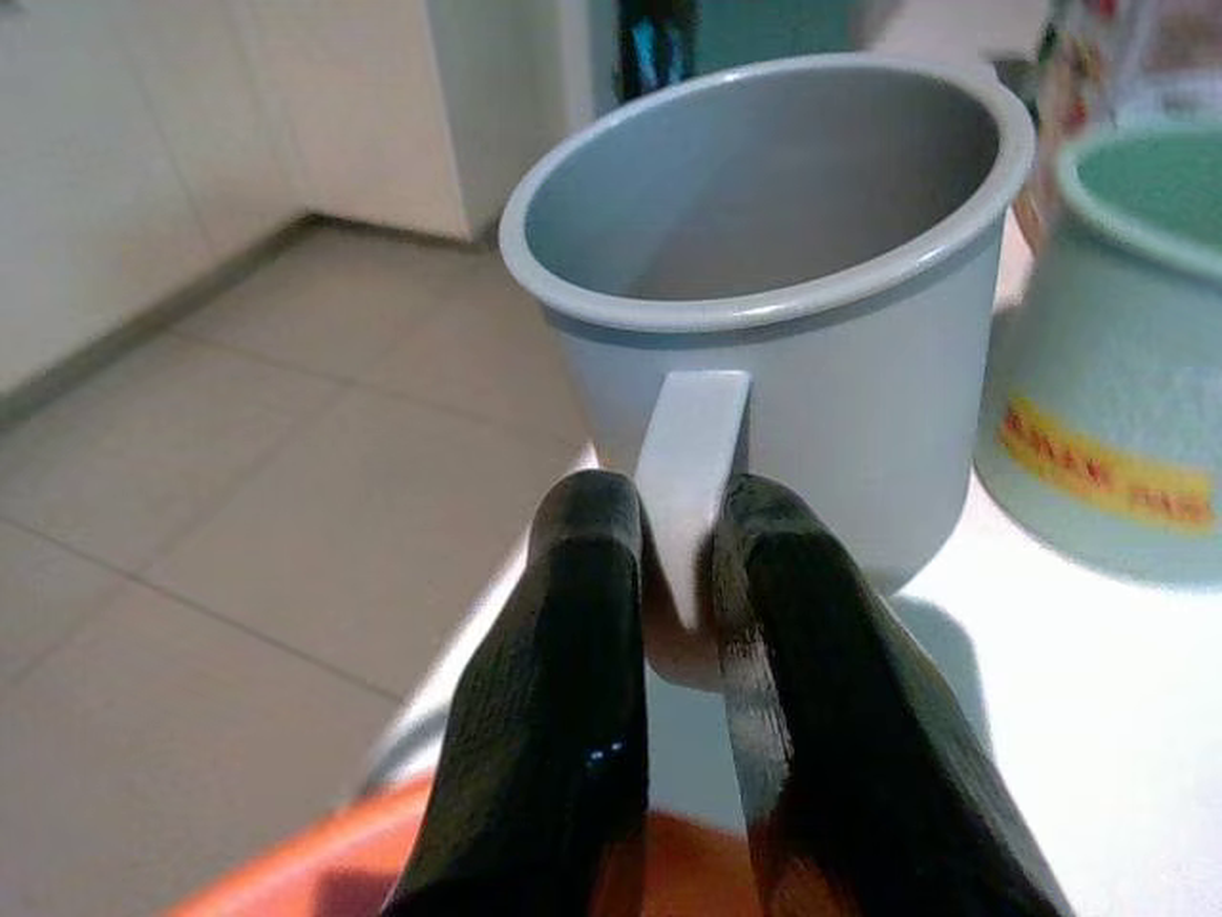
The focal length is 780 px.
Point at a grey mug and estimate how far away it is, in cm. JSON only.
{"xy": [842, 363], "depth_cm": 11.4}
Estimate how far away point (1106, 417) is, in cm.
16.0
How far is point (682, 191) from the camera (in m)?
0.178
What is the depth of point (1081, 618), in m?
0.176
